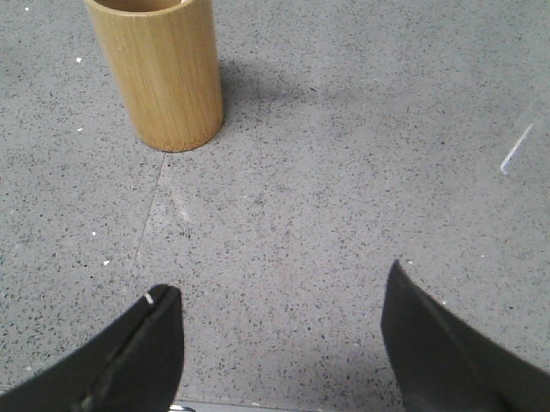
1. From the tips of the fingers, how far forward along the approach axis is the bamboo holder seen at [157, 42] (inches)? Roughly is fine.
7
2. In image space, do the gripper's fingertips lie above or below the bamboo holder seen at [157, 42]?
below
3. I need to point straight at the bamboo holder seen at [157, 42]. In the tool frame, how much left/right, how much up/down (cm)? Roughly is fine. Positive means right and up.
(-8, 7)
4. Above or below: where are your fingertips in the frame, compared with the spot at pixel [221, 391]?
above
